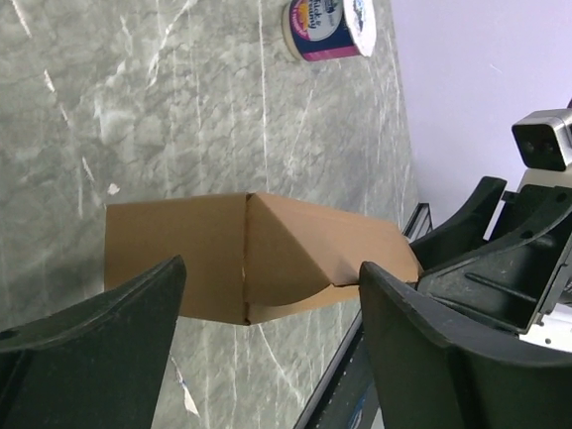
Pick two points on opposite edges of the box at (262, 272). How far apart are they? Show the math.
True size ~ 5.0 cm
Edges: (262, 193), (262, 321)
Size in the image = 321 - 193 = 128 px
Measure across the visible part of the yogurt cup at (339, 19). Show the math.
True size ~ 8.4 cm
Edges: (283, 25), (374, 16)
Size in the image = sqrt((374 - 283)**2 + (25 - 16)**2) = 91 px
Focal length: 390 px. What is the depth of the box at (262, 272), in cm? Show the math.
Distance = focal length * true size / size in the image = 390 * 5.0 / 128 = 15.2 cm
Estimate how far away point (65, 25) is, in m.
0.182
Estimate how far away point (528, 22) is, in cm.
57.2
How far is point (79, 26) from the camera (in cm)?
18.8
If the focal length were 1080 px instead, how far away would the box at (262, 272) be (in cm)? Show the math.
Distance = focal length * true size / size in the image = 1080 * 5.0 / 128 = 42.2 cm
